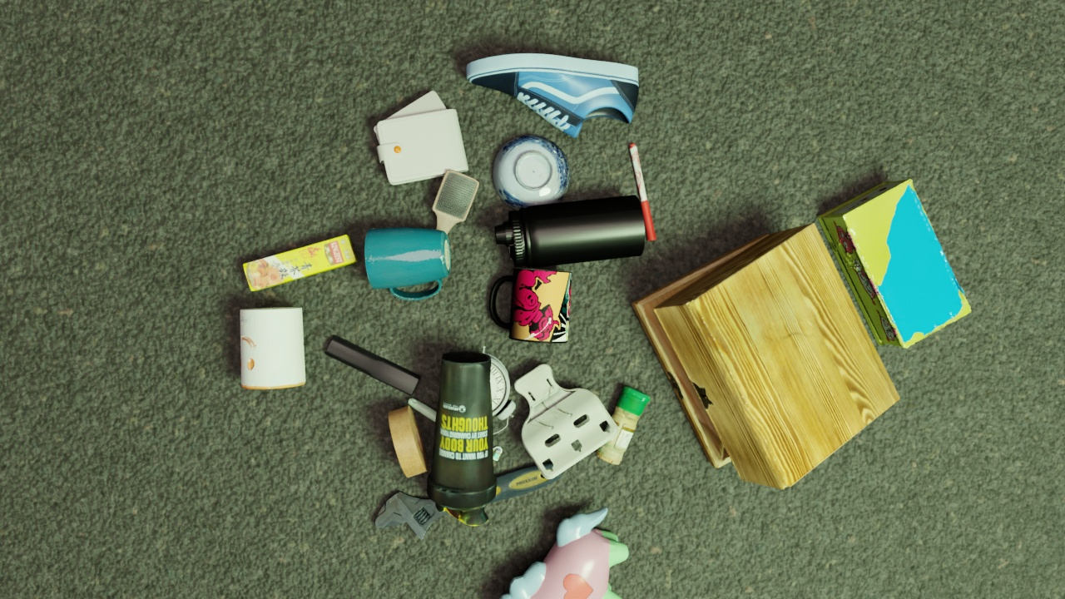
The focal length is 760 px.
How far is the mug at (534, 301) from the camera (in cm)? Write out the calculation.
Edge pixels: (487, 305), (570, 305)
True size ≈ 11.7 cm
Apparent size = 570 − 487 = 83 px
Depth = focal length × true size ÷ apparent size = 760 × 11.7 ÷ 83 = 107.1 cm
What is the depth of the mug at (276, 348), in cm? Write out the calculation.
Edge pixels: (273, 307), (272, 389)
True size ≈ 11.1 cm
Apparent size = √((273 − 272)² + (389 − 307)²) = 82 px
Depth = focal length × true size ÷ apparent size = 760 × 11.1 ÷ 82 = 102.9 cm
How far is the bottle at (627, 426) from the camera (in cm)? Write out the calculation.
Edge pixels: (638, 390), (606, 462)
True size ≈ 11.3 cm
Apparent size = √((638 − 606)² + (462 − 390)²) = 79 px
Depth = focal length × true size ÷ apparent size = 760 × 11.3 ÷ 79 = 108.7 cm
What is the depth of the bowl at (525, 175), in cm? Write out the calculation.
Edge pixels: (492, 171), (568, 171)
True size ≈ 10.7 cm
Apparent size = 568 − 492 = 76 px
Depth = focal length × true size ÷ apparent size = 760 × 10.7 ÷ 76 = 107.0 cm
